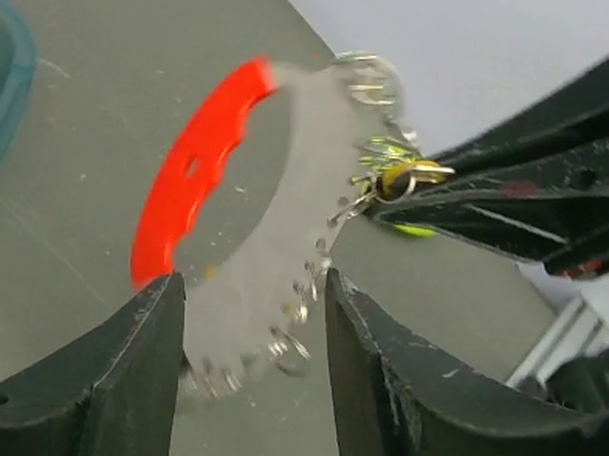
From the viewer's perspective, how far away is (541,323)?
764 mm

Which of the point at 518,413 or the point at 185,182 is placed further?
the point at 185,182

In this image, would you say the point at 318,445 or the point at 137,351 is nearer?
the point at 137,351

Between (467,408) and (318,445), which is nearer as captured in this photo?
(467,408)

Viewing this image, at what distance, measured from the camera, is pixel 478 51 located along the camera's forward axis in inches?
32.10

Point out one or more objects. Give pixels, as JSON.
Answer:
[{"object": "blurred rings", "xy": [287, 340]}]

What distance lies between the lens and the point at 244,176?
0.621 metres

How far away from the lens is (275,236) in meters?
0.250

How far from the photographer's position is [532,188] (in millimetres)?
223

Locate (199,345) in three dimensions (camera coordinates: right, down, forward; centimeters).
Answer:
(-4.2, 4.7, 24.1)

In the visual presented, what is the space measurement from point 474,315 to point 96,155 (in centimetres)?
44.5

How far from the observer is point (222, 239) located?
55.8cm

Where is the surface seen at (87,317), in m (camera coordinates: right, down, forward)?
(-0.162, 0.067, 0.442)

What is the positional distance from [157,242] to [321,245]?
0.075 m

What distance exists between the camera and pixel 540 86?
78.2 cm

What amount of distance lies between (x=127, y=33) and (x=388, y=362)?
0.640 m

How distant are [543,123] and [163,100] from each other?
468mm

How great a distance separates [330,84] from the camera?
0.837 ft
